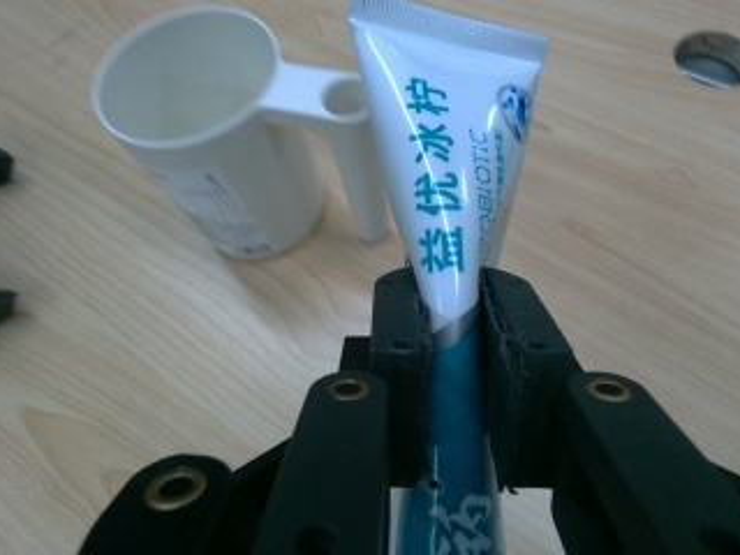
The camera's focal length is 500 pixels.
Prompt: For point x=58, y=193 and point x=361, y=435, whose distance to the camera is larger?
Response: point x=58, y=193

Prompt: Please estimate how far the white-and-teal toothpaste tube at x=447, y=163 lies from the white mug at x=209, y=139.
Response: 0.121 m

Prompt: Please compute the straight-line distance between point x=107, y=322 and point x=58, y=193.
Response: 0.100 m

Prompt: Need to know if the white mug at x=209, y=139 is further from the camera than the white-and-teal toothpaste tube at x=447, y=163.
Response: yep

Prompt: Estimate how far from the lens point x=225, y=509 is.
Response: 0.057 m

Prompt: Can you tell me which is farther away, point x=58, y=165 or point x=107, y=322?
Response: point x=58, y=165

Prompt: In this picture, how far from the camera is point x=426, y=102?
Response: 0.092 m

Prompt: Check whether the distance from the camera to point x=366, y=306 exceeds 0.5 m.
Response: nope

